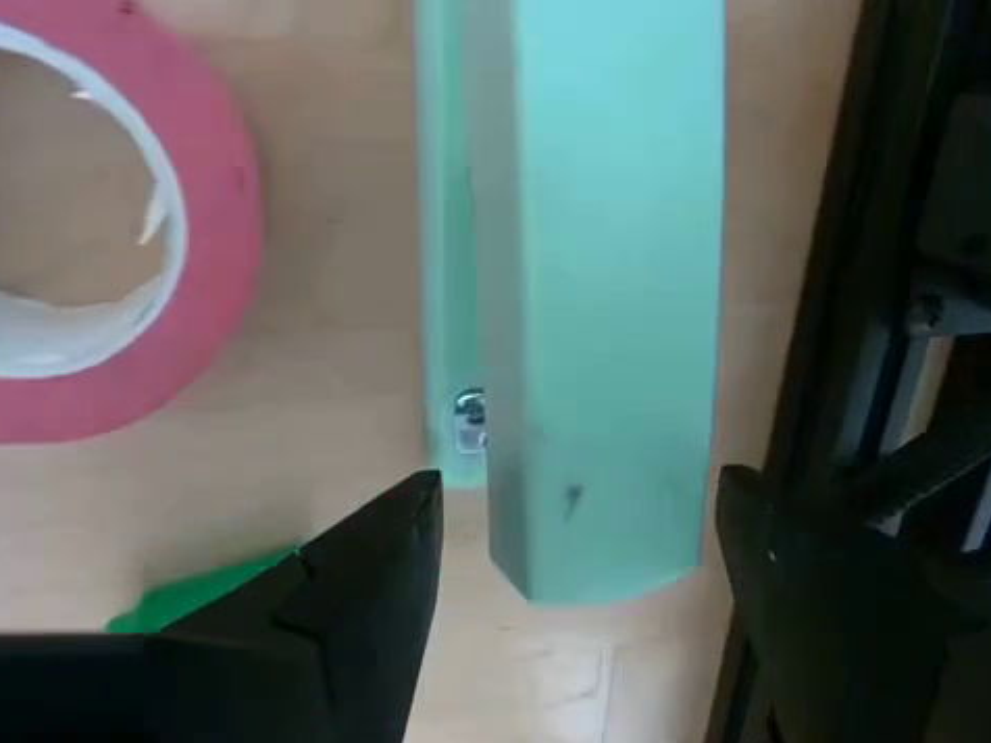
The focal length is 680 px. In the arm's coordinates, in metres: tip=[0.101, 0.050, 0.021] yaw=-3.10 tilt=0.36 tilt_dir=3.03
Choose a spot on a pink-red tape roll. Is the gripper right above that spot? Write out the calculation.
Pink-red tape roll: at (23, 229)
Where the gripper would land: (578, 494)
Error right in the image ≈ -0.075 m
Error up in the image ≈ 0.041 m
Image right, in the arm's axes = (cos(yaw), sin(yaw)) = (cos(-3.10), sin(-3.10)) = (-0.999, -0.042)
Image up, in the arm's axes = (-sin(yaw), cos(yaw)) = (0.042, -0.999)
Move = error right × image right + error up × image up = -0.075 × (-0.999, -0.042) + 0.041 × (0.042, -0.999) = (0.077, -0.038) m
Target = tip + move = (0.101, 0.050) + (0.077, -0.038) = (0.178, 0.012) m
Length of the move = √(0.077² + (-0.038)²) = 0.086 m
Lined up (within 0.02 m)? 0.086 ≥ 0.02, so no
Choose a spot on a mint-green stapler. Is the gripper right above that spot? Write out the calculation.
Mint-green stapler: at (588, 271)
Where the gripper would land: (578, 494)
Error right in the image ≈ -0.001 m
Error up in the image ≈ 0.037 m
Image right, in the arm's axes = (cos(yaw), sin(yaw)) = (cos(-3.10), sin(-3.10)) = (-0.999, -0.042)
Image up, in the arm's axes = (-sin(yaw), cos(yaw)) = (0.042, -0.999)
Move = error right × image right + error up × image up = -0.001 × (-0.999, -0.042) + 0.037 × (0.042, -0.999) = (0.003, -0.037) m
Target = tip + move = (0.101, 0.050) + (0.003, -0.037) = (0.104, 0.013) m
Length of the move = √(0.003² + (-0.037)²) = 0.037 m
Lined up (within 0.02 m)? 0.037 ≥ 0.02, so no
